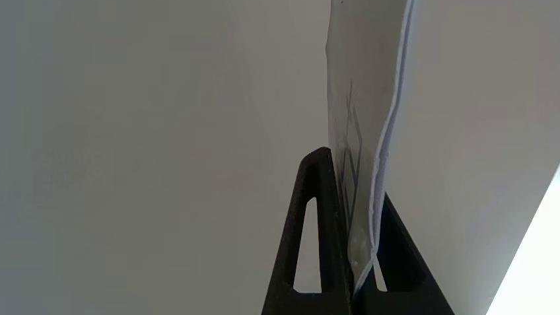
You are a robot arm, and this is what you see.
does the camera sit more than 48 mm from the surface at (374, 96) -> yes
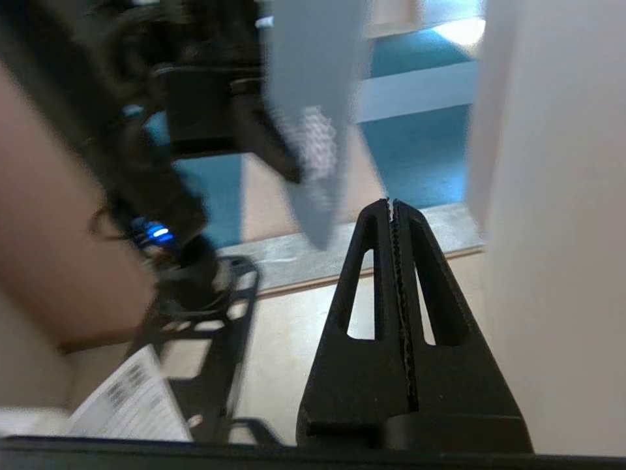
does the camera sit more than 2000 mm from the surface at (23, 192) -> no
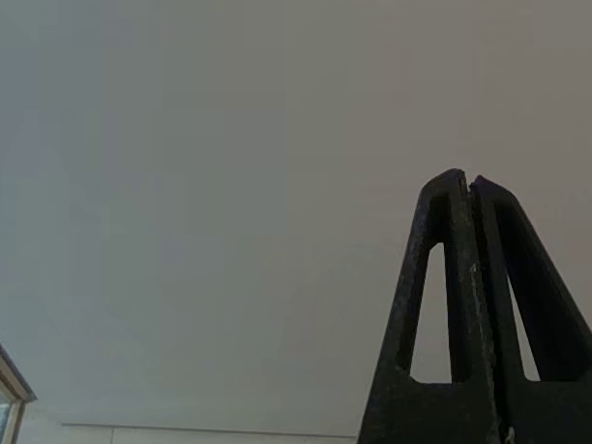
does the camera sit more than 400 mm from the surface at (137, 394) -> yes
